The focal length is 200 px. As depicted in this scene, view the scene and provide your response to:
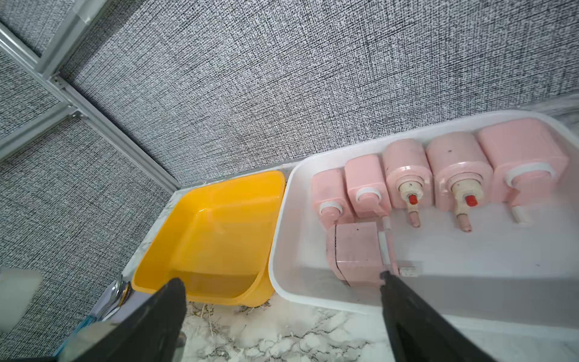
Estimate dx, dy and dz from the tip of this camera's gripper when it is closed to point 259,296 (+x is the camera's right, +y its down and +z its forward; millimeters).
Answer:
(-35, 119, 211)

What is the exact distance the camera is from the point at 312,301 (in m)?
0.236

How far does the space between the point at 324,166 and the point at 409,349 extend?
0.332m

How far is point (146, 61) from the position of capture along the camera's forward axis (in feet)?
1.666

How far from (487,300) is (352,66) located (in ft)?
1.259

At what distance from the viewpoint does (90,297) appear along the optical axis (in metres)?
0.607

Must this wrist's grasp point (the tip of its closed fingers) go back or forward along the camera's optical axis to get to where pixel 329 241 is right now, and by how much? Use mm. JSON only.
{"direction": "forward", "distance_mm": 167}

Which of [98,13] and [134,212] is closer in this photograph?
[98,13]

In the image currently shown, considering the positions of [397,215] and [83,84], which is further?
[83,84]

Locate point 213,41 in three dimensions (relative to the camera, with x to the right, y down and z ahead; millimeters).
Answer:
(-146, -268, 434)

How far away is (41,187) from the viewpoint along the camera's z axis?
1.823 ft

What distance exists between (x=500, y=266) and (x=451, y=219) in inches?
2.62

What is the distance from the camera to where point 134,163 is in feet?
2.441

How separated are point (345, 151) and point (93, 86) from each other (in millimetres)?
755

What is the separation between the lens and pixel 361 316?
10.47 inches

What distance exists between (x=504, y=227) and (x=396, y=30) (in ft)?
1.039

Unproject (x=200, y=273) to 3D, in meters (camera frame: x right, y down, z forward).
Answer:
(-0.184, 0.207, 0.459)

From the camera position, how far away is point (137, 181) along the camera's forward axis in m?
0.751

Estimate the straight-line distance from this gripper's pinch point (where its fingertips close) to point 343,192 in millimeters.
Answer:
236

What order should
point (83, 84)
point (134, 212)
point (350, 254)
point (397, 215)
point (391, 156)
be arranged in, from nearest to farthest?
point (350, 254) → point (391, 156) → point (397, 215) → point (83, 84) → point (134, 212)

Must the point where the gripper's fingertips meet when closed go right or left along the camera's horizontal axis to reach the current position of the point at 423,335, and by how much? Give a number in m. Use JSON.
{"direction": "right", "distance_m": 0.046}

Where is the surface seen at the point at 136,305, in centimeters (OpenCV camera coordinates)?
(-35.2, 29.3, 48.8)

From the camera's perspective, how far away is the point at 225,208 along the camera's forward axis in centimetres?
56.1

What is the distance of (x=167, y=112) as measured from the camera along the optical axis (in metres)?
0.609

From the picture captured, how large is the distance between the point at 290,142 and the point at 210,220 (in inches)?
12.03

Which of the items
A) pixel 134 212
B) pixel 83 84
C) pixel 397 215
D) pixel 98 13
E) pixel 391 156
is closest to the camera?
pixel 391 156

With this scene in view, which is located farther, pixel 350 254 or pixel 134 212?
pixel 134 212
